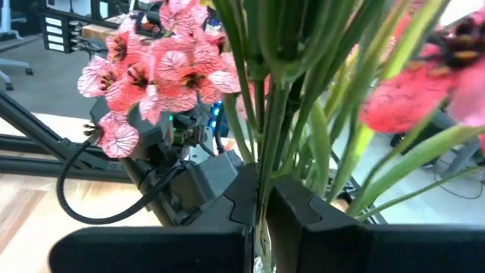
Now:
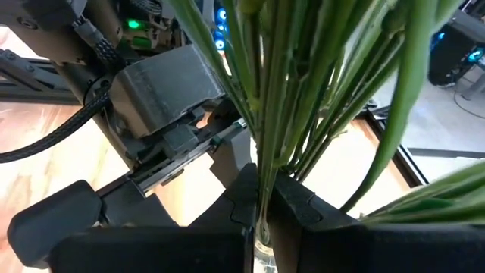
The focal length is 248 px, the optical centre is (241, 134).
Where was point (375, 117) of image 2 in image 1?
[352, 197]
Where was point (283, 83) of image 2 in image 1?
moved
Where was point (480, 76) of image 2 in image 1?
[454, 160]
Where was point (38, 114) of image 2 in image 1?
[74, 188]
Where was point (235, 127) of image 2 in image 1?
hidden
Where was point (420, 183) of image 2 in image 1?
hidden
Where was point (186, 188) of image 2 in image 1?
hidden
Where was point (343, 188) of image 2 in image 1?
hidden
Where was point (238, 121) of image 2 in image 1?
hidden
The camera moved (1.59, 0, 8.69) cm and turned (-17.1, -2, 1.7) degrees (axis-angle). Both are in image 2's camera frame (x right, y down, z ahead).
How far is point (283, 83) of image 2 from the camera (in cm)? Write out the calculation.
Same point in image 1: it moved, so can't triangulate
Depth by eye ≈ 6.9 cm
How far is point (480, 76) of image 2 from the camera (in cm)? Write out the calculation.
Same point in image 1: (454, 160)
Lens distortion: small
Corrected for the turn = (454, 160) rotated by (17.1, 2, -1.7) degrees = (473, 78)
Shift in x = 473 − 480 = -7 px, too small to triangulate
Depth by eye ≈ 224.8 cm
